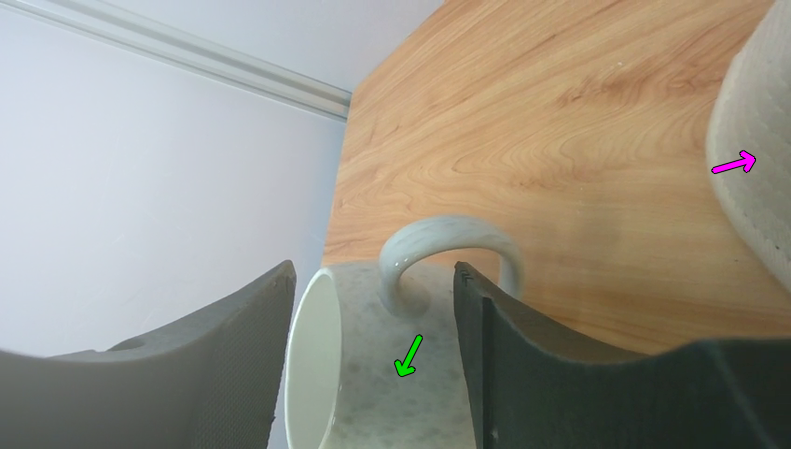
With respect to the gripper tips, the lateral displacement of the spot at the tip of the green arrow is 0.009 m right.
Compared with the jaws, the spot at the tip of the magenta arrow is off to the right.
